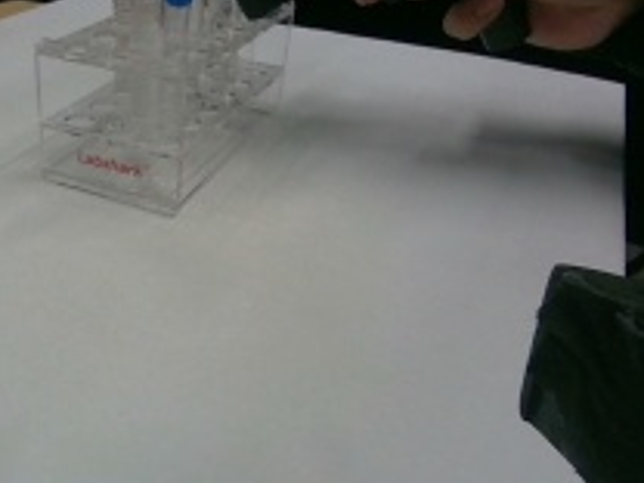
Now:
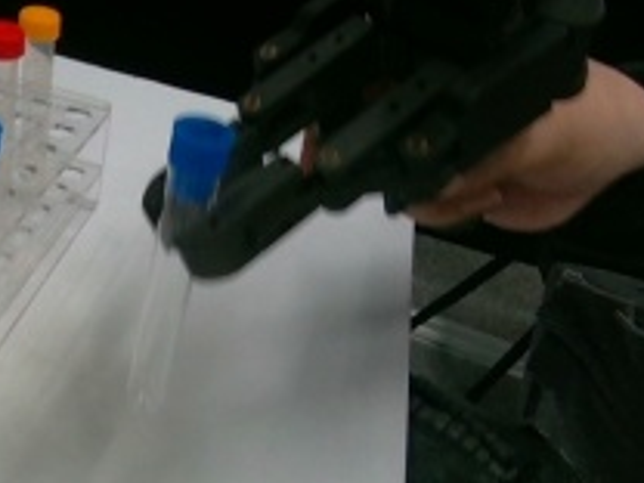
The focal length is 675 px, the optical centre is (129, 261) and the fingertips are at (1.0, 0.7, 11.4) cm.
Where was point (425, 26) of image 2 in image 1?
out of view
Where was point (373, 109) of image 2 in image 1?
out of view
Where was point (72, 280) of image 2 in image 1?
[255, 161]
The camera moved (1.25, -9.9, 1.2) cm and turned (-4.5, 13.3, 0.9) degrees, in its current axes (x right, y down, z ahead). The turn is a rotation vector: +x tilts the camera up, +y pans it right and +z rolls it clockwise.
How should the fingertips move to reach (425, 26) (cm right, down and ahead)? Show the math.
Same point in image 1: out of view, so can't triangulate
Depth by eye ≈ 19.3 cm
Right of the camera = (x - centre x) * depth / focal length = (425 - 129) * 19.3 / 675 = 8.5 cm
Down from the camera = (y - centre y) * depth / focal length = (26 - 261) * 19.3 / 675 = -6.7 cm
Offset = (right, down, depth) - fingertips = (8.5, -6.7, 19.3) - (1.0, 0.7, 11.4) = (7.5, -7.4, 7.9) cm
Between the fingers? no
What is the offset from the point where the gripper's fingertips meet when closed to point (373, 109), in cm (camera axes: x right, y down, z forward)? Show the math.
Same point in image 1: out of view, so can't triangulate
Depth by eye ≈ 18.5 cm
Right of the camera = (x - centre x) * depth / focal length = (373 - 129) * 18.5 / 675 = 6.7 cm
Down from the camera = (y - centre y) * depth / focal length = (109 - 261) * 18.5 / 675 = -4.2 cm
Offset = (right, down, depth) - fingertips = (6.7, -4.2, 18.5) - (1.0, 0.7, 11.4) = (5.7, -4.9, 7.1) cm
Between the fingers? no
